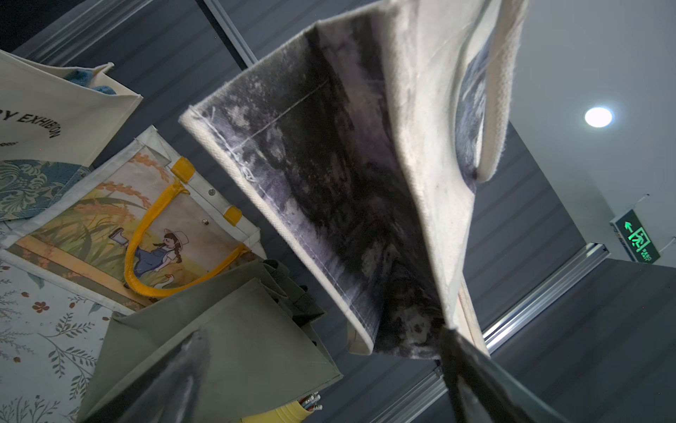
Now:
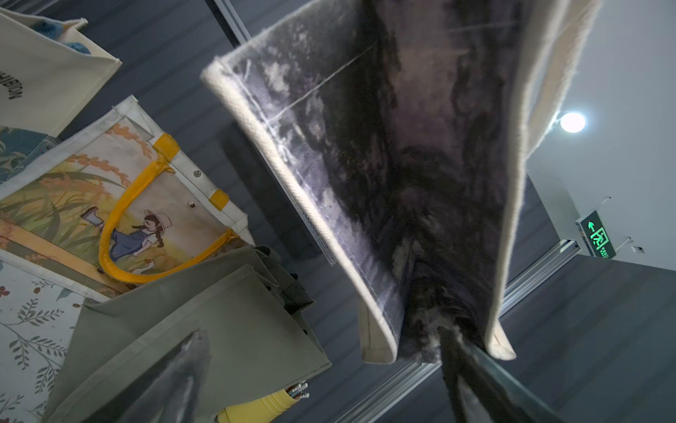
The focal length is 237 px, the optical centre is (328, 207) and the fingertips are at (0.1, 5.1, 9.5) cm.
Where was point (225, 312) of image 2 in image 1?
[235, 324]
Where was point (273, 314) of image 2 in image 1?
[281, 326]
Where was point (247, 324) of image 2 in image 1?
[256, 335]
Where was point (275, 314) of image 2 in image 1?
[283, 325]
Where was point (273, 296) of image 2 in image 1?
[281, 308]
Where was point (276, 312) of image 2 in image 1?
[284, 323]
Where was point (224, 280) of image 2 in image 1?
[234, 293]
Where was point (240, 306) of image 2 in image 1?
[249, 318]
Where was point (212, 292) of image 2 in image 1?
[223, 304]
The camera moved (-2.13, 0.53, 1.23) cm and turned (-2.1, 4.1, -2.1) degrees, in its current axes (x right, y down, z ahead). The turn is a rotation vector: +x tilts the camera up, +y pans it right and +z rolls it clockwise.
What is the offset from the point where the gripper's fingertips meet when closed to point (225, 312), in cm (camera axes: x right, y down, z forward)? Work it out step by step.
Same point in image 1: (235, 324)
Lens distortion: small, but non-square pixels can throw off triangulation
Depth ≈ 30.5 cm
Right of the camera ≈ -13.2 cm
Down from the camera ≈ 12.7 cm
From the fingertips = (right, down, depth) - fingertips = (-13.2, 12.7, 30.5) - (0.1, 5.1, 9.5) = (-13.3, 7.6, 21.0) cm
Between the fingers? no
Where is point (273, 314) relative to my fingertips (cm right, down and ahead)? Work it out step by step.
Same point in image 1: (281, 326)
Lens distortion: small
Corrected for the turn = (281, 326) rotated by (2.1, -4.1, 2.1) degrees = (260, 315)
Shift in x = 260 - 273 = -13 px
Pixels from centre = 260 - 328 = -68 px
Depth = (focal length * move right - pixels from centre * move ahead) / shift = (237 * (-2.13) - (-68) * 1.23) / (-13) = (-504.81 - (-83.64)) / (-13) = -421.17 / (-13) = 32.4 cm
Right of the camera ≈ -7.5 cm
Down from the camera ≈ 13.7 cm
From the fingertips = (right, down, depth) - fingertips = (-7.5, 13.7, 32.4) - (0.1, 5.1, 9.5) = (-7.6, 8.6, 22.9) cm
Between the fingers? no
